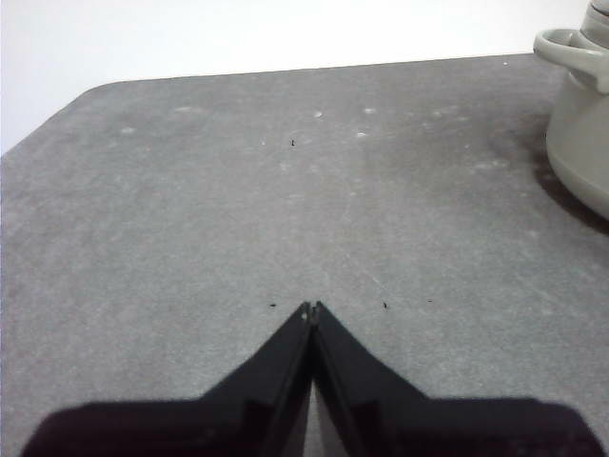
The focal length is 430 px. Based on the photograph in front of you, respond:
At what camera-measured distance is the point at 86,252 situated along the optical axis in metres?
0.34

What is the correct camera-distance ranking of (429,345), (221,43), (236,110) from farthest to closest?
(221,43), (236,110), (429,345)

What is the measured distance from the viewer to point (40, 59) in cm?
70.0

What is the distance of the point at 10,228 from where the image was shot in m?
0.38

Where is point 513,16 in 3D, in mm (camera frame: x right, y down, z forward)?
(307, -323, 660)

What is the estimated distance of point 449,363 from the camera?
0.782 feet

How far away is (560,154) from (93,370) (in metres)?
0.36

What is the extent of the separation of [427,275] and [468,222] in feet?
0.24

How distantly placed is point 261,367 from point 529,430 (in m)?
0.05

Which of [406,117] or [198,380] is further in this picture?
[406,117]

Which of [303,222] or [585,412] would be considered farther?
[303,222]

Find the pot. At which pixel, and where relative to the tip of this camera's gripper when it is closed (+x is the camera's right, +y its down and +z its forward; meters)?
(580, 125), offset (0.190, -0.100, 0.173)

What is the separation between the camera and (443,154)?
432mm

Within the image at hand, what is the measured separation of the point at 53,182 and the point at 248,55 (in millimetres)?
380

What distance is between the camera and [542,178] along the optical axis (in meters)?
0.38

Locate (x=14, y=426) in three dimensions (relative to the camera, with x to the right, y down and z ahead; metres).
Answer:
(-0.156, 0.104, 0.227)

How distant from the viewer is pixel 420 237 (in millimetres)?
328

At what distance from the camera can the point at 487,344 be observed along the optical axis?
246mm
